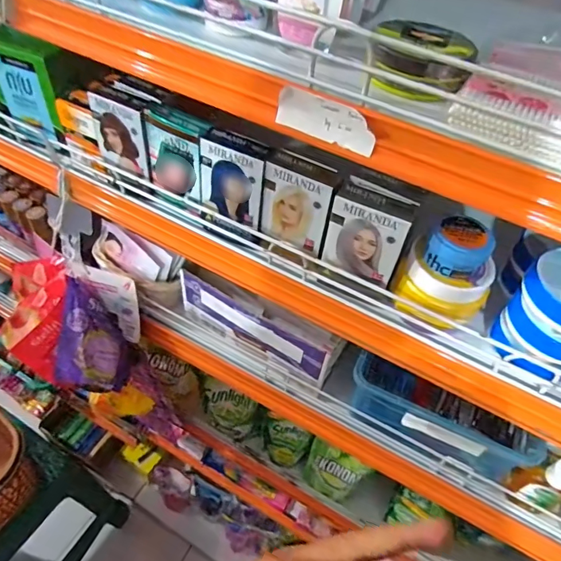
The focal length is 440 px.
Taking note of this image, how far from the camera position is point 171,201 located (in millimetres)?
491

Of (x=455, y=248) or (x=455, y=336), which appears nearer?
(x=455, y=248)

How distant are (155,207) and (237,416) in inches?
17.33

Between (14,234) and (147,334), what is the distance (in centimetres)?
36.1

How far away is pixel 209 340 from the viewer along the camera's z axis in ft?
2.115

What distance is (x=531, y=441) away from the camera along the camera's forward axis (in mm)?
463

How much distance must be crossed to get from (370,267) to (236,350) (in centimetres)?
28.9

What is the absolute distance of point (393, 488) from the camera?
0.786 metres

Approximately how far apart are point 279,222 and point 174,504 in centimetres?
102.9

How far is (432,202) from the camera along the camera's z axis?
0.396 metres

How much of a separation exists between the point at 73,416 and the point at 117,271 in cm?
89.5

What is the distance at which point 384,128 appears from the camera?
30.6cm

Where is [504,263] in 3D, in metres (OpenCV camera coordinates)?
(0.227, -0.018, 0.451)

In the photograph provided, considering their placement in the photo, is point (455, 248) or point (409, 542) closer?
point (409, 542)

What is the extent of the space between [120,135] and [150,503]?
117.6 cm

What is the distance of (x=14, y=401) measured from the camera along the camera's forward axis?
135.6 centimetres

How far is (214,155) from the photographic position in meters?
0.415

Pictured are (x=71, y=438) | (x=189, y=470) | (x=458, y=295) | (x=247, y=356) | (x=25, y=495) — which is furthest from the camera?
(x=71, y=438)

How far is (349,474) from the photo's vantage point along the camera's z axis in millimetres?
756

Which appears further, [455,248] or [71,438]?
[71,438]

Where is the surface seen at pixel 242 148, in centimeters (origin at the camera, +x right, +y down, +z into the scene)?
(-3.4, -12.0, 40.6)

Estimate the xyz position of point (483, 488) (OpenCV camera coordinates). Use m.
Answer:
(0.237, 0.243, 0.519)

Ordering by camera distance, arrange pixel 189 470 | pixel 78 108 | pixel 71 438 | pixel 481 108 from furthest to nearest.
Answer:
1. pixel 71 438
2. pixel 189 470
3. pixel 78 108
4. pixel 481 108
